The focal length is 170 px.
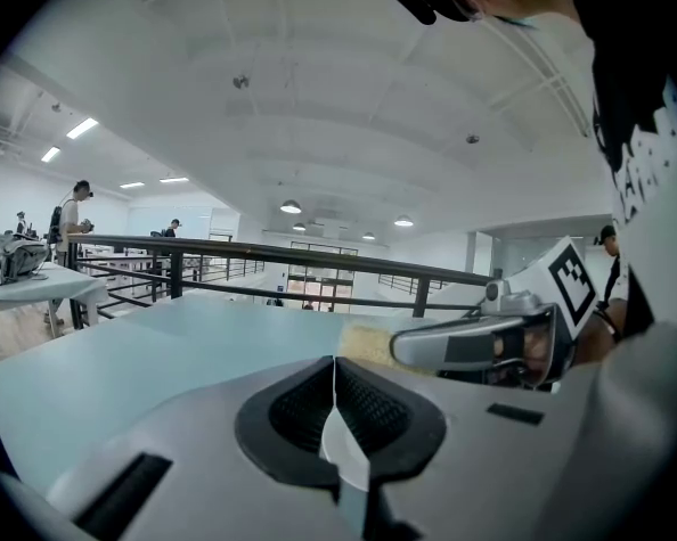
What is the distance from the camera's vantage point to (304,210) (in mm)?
5864

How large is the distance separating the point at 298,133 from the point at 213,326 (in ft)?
12.73

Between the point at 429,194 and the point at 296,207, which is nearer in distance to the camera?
the point at 296,207

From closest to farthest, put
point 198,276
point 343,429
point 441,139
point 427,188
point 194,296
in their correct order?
point 343,429 → point 194,296 → point 441,139 → point 198,276 → point 427,188

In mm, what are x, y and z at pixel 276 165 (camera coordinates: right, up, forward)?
(-1563, 2692, 3873)

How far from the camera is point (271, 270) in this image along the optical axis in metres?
6.34

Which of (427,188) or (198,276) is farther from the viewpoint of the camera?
(427,188)

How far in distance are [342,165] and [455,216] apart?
3.20 m

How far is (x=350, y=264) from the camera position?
0.82 m

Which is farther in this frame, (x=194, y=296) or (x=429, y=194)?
(x=429, y=194)

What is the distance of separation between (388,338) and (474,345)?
0.07 meters

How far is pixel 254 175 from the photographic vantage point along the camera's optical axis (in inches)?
164.50

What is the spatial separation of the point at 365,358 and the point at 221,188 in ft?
13.62

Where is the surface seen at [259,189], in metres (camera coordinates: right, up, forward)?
(-2.440, 2.532, 4.793)

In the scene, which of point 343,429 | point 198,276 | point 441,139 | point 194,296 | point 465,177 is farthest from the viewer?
point 465,177

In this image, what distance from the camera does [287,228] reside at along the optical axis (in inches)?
242.14

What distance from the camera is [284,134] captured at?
2923mm

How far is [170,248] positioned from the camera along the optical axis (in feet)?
2.25

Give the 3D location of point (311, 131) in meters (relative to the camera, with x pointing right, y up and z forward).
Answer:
(-0.503, 2.753, 2.857)

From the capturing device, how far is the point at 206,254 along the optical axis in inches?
28.73

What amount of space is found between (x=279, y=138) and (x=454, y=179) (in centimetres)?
424.2

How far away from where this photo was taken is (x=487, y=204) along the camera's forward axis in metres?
3.15

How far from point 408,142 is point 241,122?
10.880 ft
